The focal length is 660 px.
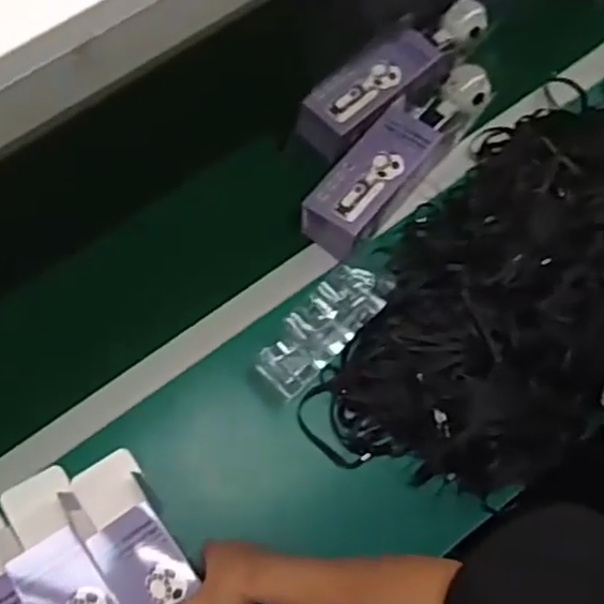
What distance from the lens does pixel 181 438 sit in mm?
758

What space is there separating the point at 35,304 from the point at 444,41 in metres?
0.66

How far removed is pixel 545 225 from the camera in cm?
78.1

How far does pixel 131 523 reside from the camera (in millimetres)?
656

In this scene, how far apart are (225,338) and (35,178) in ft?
1.04

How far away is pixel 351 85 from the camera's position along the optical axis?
889 millimetres

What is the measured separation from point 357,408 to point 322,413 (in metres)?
0.04

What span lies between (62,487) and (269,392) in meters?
0.26

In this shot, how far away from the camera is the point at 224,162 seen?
0.94 m

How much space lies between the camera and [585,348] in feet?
2.52

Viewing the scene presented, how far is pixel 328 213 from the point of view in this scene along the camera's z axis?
2.675 feet

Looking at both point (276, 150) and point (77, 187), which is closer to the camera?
point (77, 187)

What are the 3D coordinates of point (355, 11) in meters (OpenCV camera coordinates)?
(0.063, -0.389, 0.944)

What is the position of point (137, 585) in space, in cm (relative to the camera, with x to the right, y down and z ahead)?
(-16.6, 28.7, 62.6)

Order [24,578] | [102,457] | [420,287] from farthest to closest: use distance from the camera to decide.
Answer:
1. [420,287]
2. [102,457]
3. [24,578]

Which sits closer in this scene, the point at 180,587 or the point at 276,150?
the point at 180,587

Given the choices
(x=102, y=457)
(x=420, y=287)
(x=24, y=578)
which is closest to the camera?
(x=24, y=578)

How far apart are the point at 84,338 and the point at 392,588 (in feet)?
1.89

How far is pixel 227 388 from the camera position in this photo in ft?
2.57

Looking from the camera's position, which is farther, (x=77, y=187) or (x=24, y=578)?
(x=77, y=187)

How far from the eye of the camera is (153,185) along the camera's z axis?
905 millimetres

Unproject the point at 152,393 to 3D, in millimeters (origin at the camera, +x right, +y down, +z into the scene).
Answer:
(-184, 113, 776)

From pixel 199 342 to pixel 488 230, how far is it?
1.196 ft
